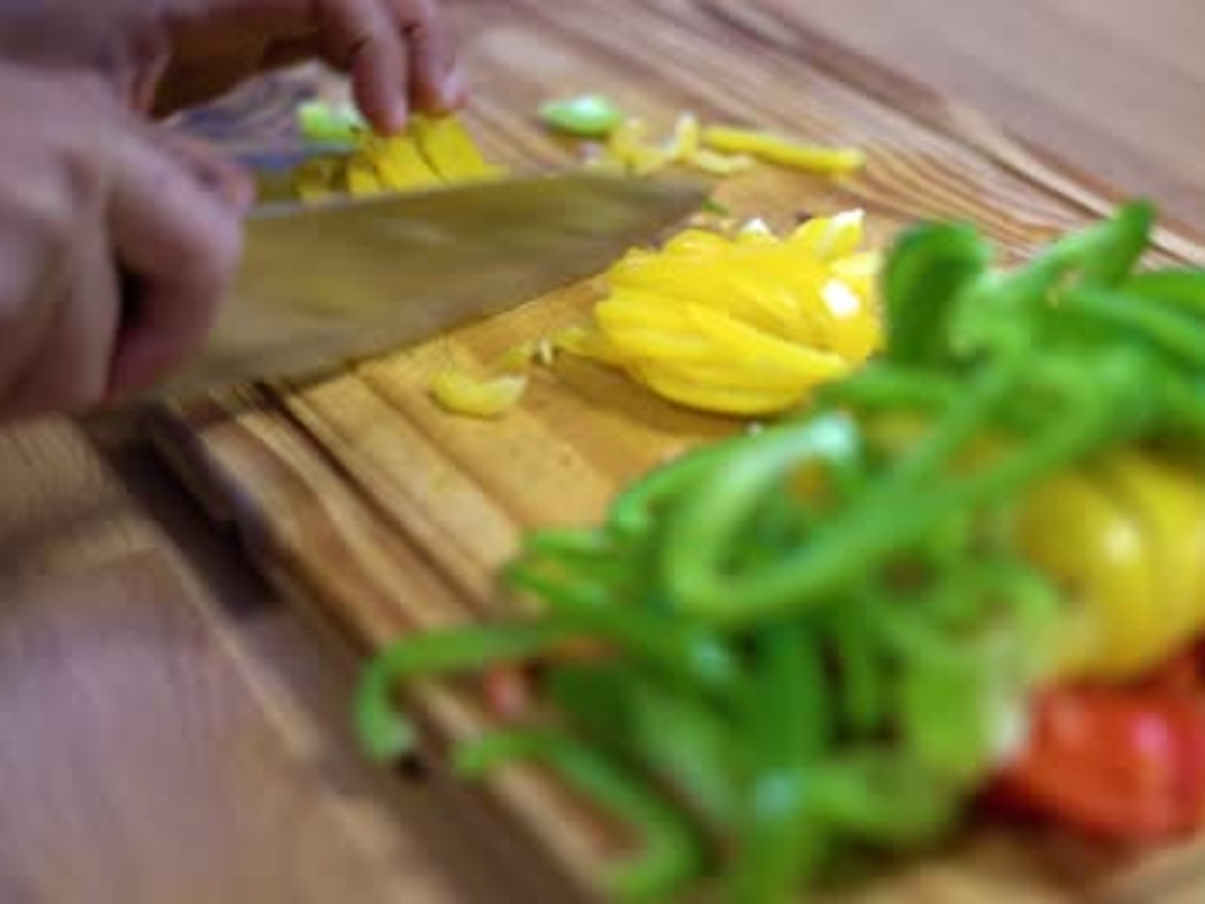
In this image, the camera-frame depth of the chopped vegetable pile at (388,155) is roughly 932 millimeters.
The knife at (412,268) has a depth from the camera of 847 millimeters.
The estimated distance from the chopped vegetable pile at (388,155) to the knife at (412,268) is 96 millimeters.
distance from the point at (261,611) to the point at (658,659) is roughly 153 millimeters
